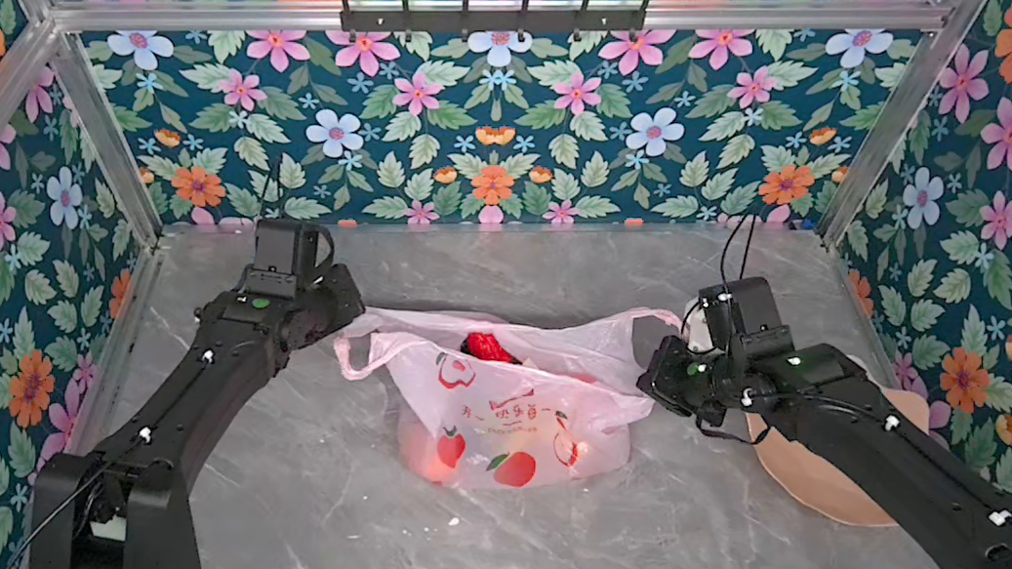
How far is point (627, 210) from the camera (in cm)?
124.0
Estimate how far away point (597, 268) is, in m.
1.18
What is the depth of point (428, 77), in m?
1.05
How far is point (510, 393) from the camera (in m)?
0.85
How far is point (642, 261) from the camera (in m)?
1.20
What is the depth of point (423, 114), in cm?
110.1
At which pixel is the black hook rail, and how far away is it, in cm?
(465, 20), 93.9 cm
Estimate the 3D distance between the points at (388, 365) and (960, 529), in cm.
54.2
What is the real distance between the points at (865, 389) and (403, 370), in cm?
46.5
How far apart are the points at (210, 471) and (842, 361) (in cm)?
76.7
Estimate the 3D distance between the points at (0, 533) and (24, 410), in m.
0.15
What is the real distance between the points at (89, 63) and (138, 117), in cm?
10.0
